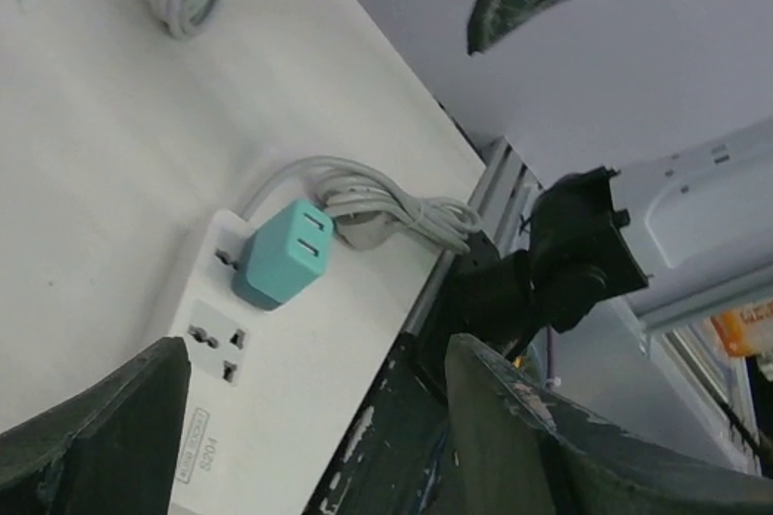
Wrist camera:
With columns numbered from the left edge, is the column shift that would bring the white power strip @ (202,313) to the centre negative or positive?
Positive

Suppose the image is cut in two down the middle and only the right piece is saved. Is the white power strip in the saved piece?
No

